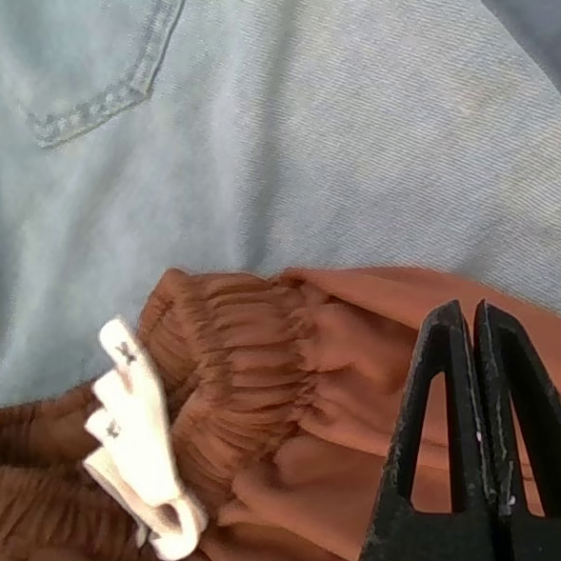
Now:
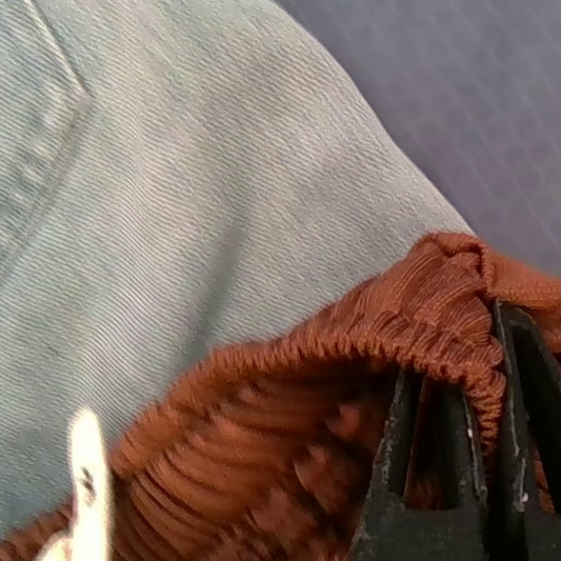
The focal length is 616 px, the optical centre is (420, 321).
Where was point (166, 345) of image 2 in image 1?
[259, 92]
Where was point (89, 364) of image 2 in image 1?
[216, 113]
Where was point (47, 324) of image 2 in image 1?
[191, 88]
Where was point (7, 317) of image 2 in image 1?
[169, 87]
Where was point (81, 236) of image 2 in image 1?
[206, 21]
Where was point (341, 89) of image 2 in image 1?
out of view
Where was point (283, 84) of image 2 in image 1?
out of view
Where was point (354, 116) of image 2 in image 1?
out of view
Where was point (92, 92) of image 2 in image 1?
out of view
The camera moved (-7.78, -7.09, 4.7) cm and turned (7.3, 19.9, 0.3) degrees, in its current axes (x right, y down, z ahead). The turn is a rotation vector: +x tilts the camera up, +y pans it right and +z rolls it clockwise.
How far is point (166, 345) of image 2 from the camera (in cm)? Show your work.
Match in image 1: (259, 92)
Lens distortion: small
With the camera's turn undone = (259, 92) rotated by (-7.3, -19.9, -0.3) degrees = (8, 149)
Disparity in y = 149 - 345 = -196 px
Pixels from centre = 149 - 321 = -172 px
Depth = (focal length * move down - pixels from centre * move ahead) / disparity = (616 * (-7.09) - (-172) * 4.7) / (-196) = (-4367.44 - (-808.4)) / (-196) = -3559.04 / (-196) = 18.2 cm
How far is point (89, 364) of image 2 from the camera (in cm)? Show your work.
Match in image 1: (216, 113)
Lens distortion: small
With the camera's turn undone = (216, 113) rotated by (-7.3, -19.9, -0.3) degrees = (-52, 167)
Disparity in y = 167 - 364 = -197 px
Pixels from centre = 167 - 321 = -154 px
Depth = (focal length * move down - pixels from centre * move ahead) / disparity = (616 * (-7.09) - (-154) * 4.7) / (-197) = (-4367.44 - (-723.8)) / (-197) = -3643.64 / (-197) = 18.5 cm
